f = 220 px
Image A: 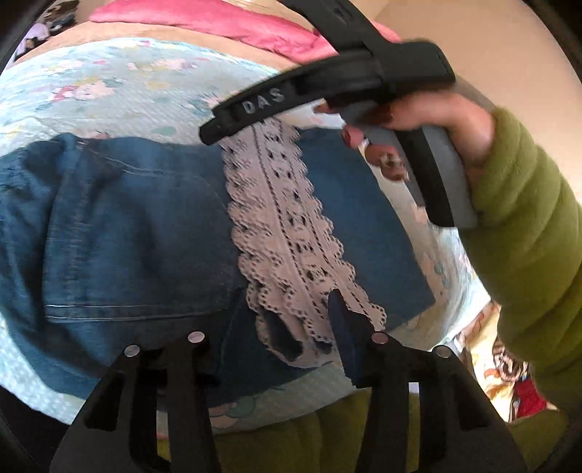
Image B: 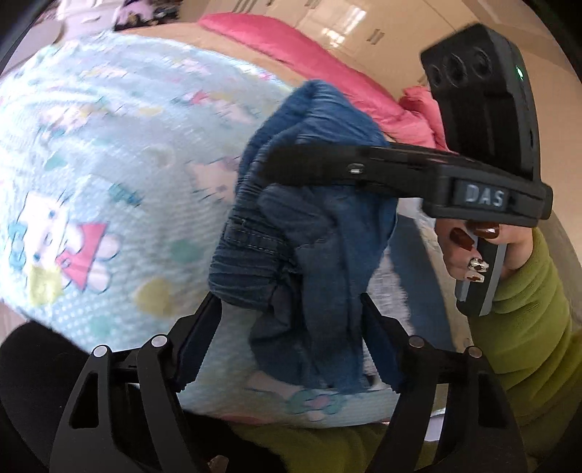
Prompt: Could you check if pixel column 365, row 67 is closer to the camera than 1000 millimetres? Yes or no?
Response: No.

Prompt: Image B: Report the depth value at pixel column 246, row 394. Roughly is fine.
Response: 118 millimetres.

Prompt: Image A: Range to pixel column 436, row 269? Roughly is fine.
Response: 252 millimetres.

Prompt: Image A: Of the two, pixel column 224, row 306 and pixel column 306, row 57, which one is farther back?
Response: Pixel column 306, row 57.

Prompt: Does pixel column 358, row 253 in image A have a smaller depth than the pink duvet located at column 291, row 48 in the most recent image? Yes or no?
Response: Yes.

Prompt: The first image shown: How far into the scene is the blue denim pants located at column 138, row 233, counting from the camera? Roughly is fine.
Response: 95 millimetres.

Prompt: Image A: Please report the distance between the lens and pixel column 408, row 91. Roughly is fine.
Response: 75 millimetres.

